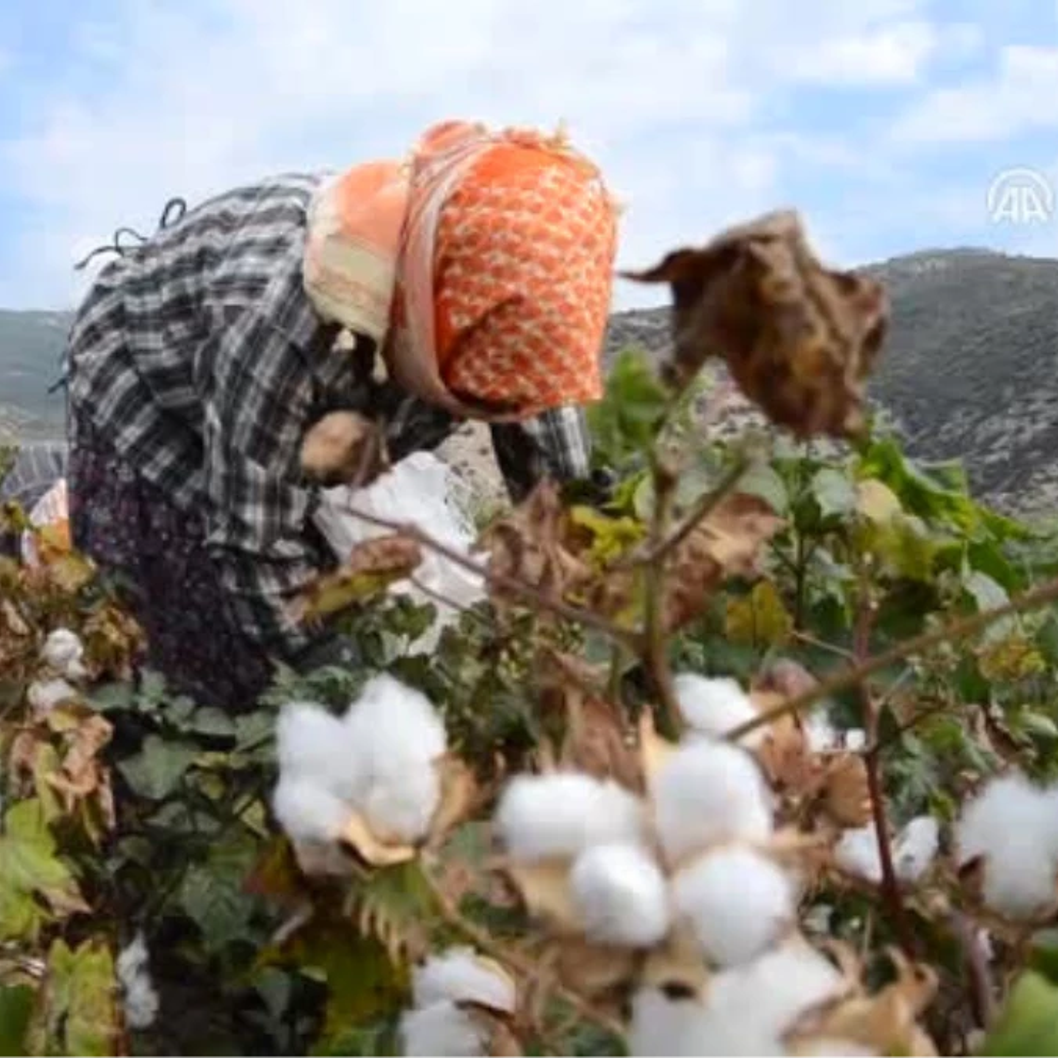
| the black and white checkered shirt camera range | 3.55 meters |
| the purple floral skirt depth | 3.86 meters |
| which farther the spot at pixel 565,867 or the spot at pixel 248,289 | the spot at pixel 248,289 |
